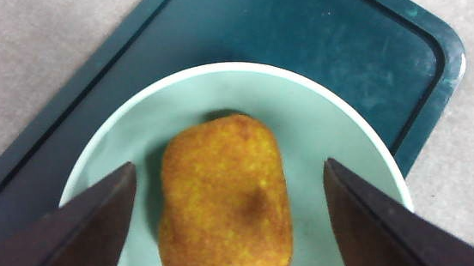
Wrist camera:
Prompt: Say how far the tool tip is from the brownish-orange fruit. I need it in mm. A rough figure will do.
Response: 30

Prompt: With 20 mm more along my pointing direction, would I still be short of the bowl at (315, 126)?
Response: Yes

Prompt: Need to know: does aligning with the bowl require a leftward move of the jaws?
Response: No

